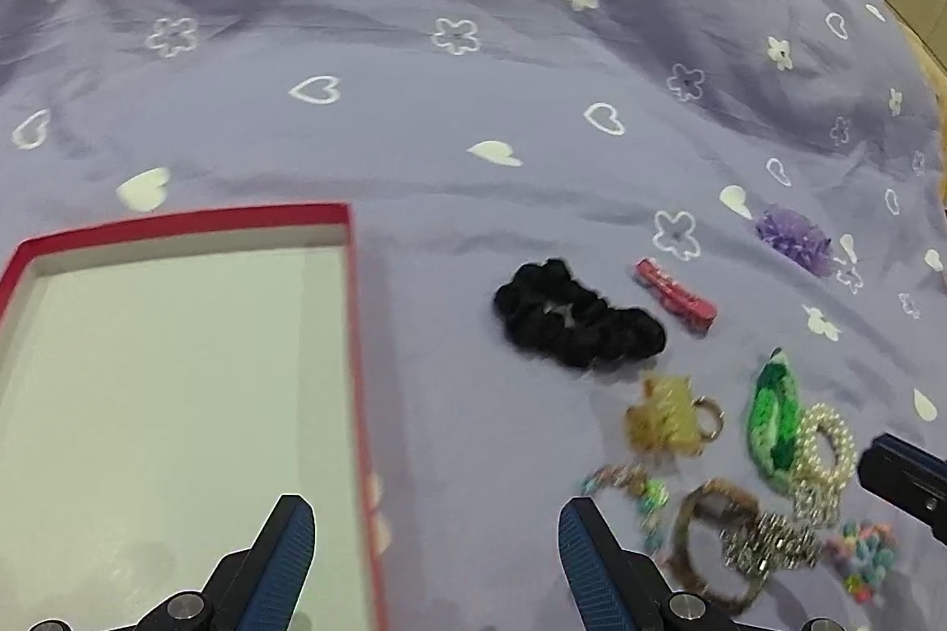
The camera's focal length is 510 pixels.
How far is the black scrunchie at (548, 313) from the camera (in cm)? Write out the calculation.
Physical size ≈ 7.8 cm
Edges: (506, 283), (633, 360)
Size in the image = √((633 - 506)² + (360 - 283)²) = 149 px
Distance from the camera = focal length × physical size / size in the image = 510 × 7.8 / 149 = 26.7 cm
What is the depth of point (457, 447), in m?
0.22
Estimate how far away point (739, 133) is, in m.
0.44
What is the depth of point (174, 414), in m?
0.21
